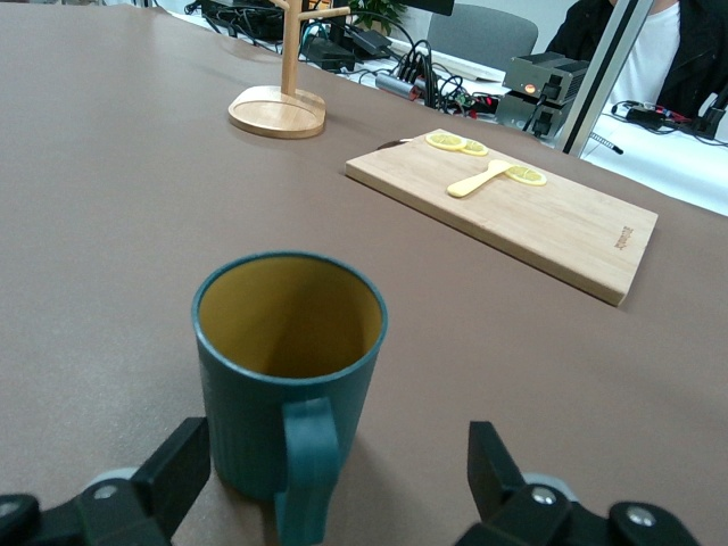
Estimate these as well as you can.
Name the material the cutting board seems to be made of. Light-coloured wood or bamboo
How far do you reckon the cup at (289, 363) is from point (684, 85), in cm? 159.5
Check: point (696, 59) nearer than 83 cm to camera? No
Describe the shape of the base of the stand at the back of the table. Round, like a disc
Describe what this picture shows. A teal mug with a yellowish interior sits between black gripper fingers on a brown table, with a cutting board holding lemon slices and a small spoon-like utensil, a wooden stand, and a cluttered desk with a person behind.
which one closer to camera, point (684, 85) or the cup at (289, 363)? cup at (289, 363)
